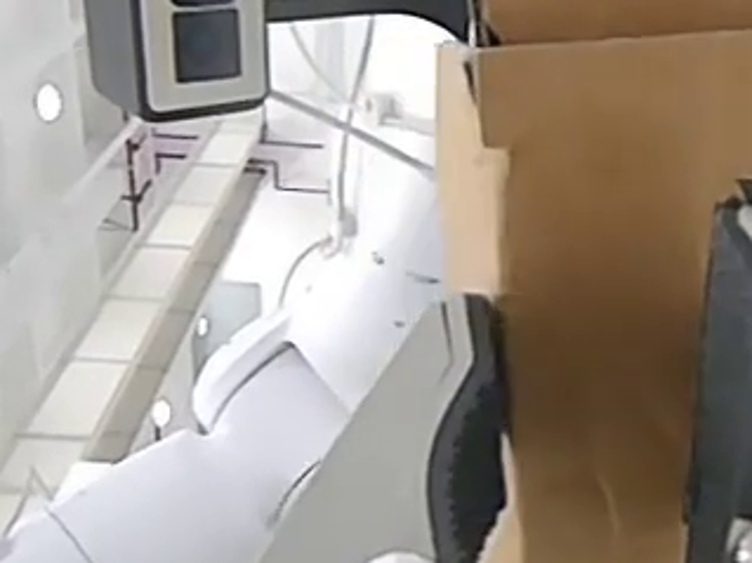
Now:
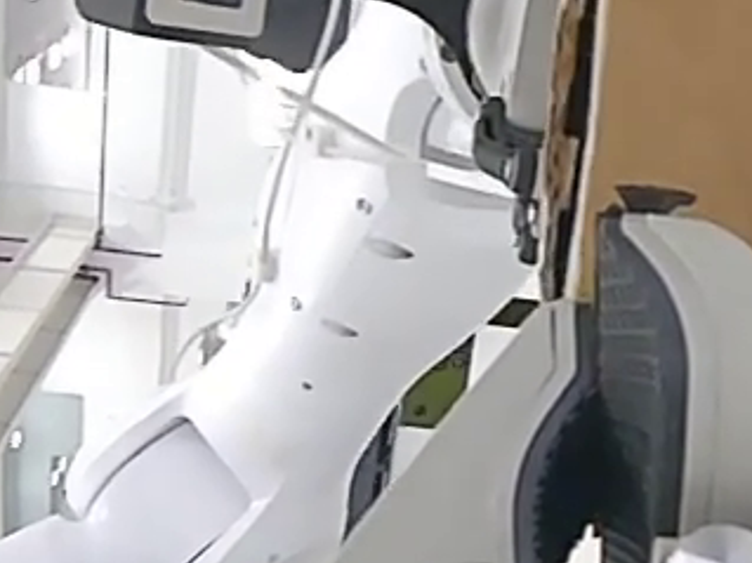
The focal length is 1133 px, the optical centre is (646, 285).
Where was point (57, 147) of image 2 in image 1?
hidden
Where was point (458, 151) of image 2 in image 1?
hidden
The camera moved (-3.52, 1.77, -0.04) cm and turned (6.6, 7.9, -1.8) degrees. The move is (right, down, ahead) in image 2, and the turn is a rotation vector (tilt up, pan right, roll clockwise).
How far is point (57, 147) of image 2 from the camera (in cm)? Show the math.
In image 1: hidden, so can't triangulate
Estimated depth ≈ 629.5 cm
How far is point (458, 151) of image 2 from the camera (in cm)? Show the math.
In image 1: hidden, so can't triangulate
Estimated depth ≈ 39.3 cm
